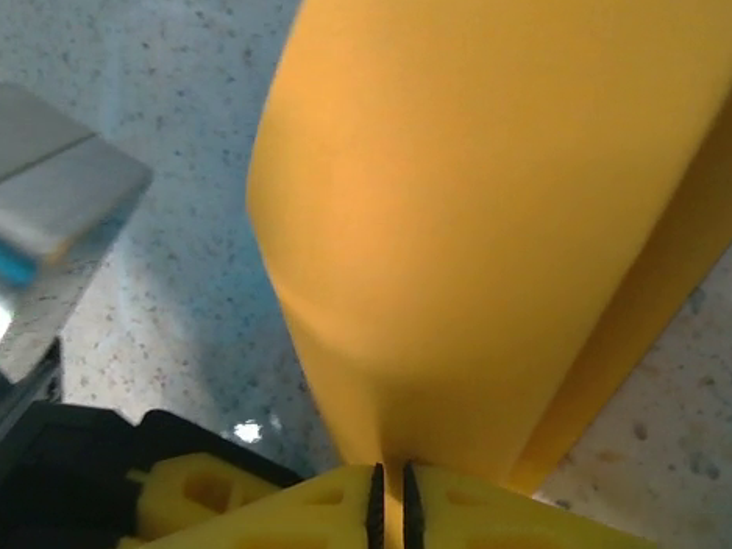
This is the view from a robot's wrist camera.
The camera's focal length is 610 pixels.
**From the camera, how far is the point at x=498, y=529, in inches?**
2.8 inches

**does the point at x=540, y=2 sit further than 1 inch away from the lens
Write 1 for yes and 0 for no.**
1

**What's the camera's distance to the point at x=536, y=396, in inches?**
3.3 inches

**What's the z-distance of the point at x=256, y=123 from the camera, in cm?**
13.8 centimetres

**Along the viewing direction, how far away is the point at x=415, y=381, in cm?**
8.4 centimetres

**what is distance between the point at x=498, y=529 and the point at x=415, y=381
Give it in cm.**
2.2 centimetres

